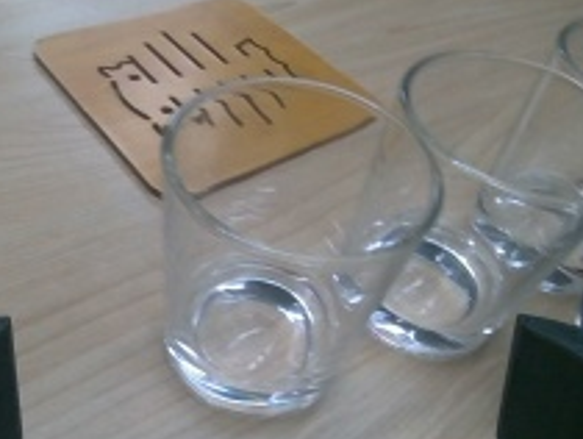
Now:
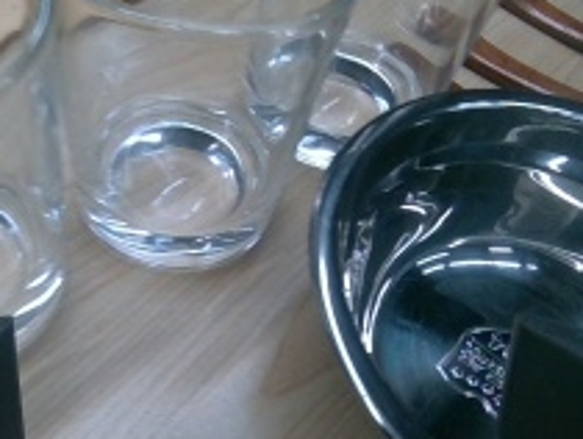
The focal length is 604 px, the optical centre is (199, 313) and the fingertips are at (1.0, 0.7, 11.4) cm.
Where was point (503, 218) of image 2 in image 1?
out of view
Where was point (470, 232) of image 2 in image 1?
out of view
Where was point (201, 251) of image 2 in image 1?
[439, 344]
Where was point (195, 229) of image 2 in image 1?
[435, 325]
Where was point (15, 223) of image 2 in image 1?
[309, 312]
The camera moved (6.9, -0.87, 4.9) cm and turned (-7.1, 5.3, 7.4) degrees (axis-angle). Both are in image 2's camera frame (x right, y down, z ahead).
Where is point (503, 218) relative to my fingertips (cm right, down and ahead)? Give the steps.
Match in image 1: out of view, so can't triangulate
Depth: about 18.6 cm
Right of the camera = (x - centre x) * depth / focal length = (503 - 199) * 18.6 / 604 = 9.4 cm
Down from the camera = (y - centre y) * depth / focal length = (218 - 313) * 18.6 / 604 = -2.9 cm
From the fingertips = (right, down, depth) - fingertips = (9.4, -2.9, 18.6) - (1.0, 0.7, 11.4) = (8.4, -3.6, 7.2) cm
Between the fingers? no
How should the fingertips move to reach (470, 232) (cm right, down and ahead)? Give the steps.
Match in image 1: out of view, so can't triangulate
Depth: about 18.7 cm
Right of the camera = (x - centre x) * depth / focal length = (470 - 199) * 18.7 / 604 = 8.4 cm
Down from the camera = (y - centre y) * depth / focal length = (232 - 313) * 18.7 / 604 = -2.5 cm
From the fingertips = (right, down, depth) - fingertips = (8.4, -2.5, 18.7) - (1.0, 0.7, 11.4) = (7.4, -3.2, 7.3) cm
Between the fingers? no
